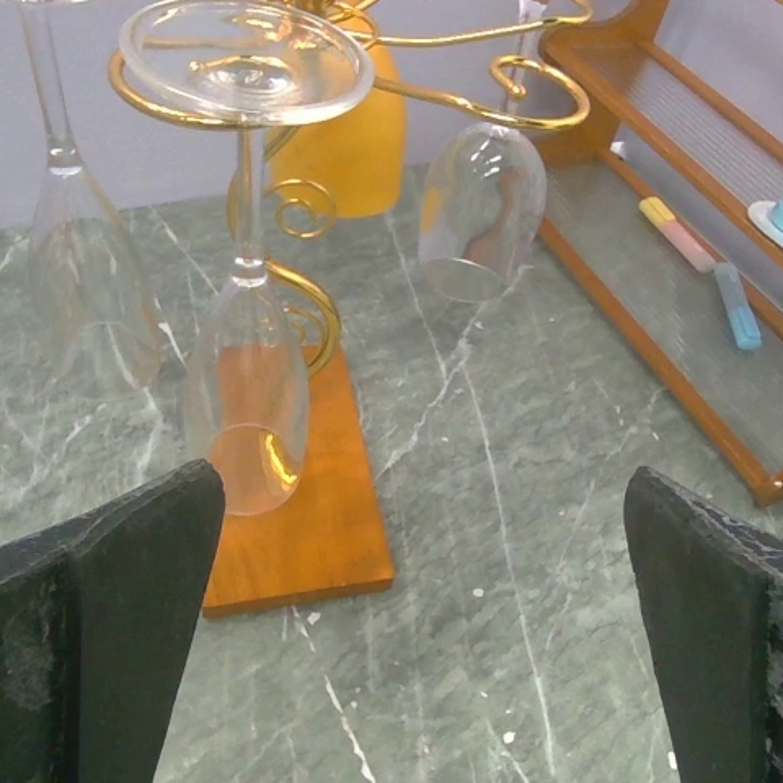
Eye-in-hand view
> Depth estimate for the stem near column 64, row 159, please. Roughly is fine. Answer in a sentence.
The stem near column 64, row 159 appears at a camera distance of 28cm.
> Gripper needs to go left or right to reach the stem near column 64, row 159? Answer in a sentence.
The stem near column 64, row 159 is positioned to the gripper's left.
